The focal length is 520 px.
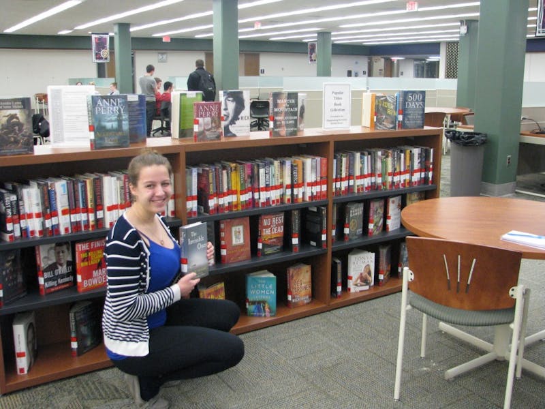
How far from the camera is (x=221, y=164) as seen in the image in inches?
114

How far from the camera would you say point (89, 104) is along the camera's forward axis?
2.41 meters

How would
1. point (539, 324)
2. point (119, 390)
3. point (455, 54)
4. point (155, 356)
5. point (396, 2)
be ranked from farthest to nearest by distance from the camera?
1. point (455, 54)
2. point (396, 2)
3. point (539, 324)
4. point (119, 390)
5. point (155, 356)

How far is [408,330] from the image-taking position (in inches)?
115

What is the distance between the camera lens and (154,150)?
2.34m

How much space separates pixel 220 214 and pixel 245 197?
189 mm

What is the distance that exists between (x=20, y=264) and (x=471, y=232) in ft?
6.67

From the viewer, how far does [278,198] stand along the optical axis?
3018 millimetres

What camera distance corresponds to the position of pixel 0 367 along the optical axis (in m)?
2.29

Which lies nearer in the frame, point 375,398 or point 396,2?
point 375,398

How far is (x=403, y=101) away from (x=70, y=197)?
212 centimetres

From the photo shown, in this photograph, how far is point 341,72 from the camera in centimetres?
2392

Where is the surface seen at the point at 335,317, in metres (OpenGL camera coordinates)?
(0.38, -0.67, -3.13)

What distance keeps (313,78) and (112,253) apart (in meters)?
9.48

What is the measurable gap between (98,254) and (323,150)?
4.64 ft

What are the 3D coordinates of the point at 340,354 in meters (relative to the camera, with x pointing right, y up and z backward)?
(0.35, -0.77, -2.67)

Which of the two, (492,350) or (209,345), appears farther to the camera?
(492,350)

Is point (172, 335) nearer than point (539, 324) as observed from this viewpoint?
Yes

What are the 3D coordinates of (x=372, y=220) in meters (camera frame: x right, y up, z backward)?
(0.66, -0.10, -3.42)

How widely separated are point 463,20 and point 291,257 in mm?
12617

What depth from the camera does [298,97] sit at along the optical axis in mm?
3064

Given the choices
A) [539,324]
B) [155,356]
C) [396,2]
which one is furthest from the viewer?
[396,2]

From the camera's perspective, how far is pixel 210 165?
9.42 ft
